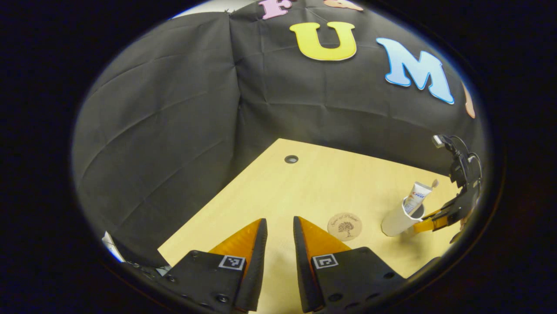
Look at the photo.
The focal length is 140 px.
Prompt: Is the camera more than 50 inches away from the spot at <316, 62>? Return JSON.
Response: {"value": false}

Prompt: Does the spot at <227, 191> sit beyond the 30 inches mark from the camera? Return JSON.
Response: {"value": false}

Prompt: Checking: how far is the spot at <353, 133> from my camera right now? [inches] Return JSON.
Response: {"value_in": 26.2}

